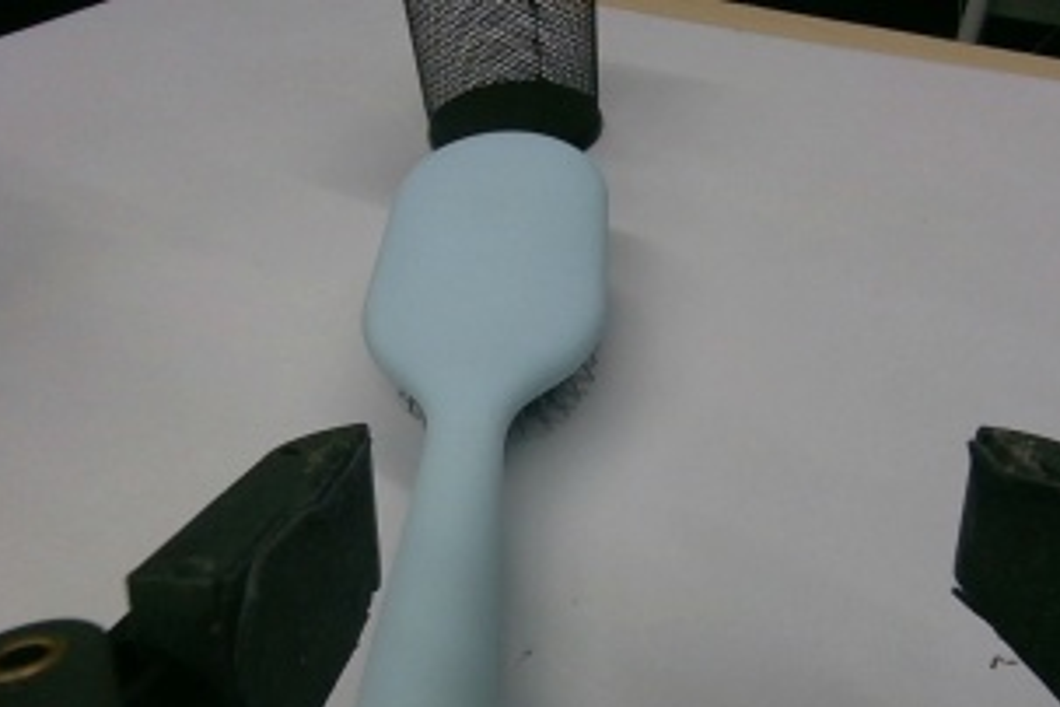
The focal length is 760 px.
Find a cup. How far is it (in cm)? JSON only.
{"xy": [498, 57], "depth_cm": 30.0}
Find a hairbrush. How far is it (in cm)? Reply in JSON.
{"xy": [474, 351], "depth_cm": 20.0}
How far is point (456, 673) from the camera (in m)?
0.151
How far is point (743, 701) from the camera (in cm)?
17.0
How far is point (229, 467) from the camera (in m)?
0.224
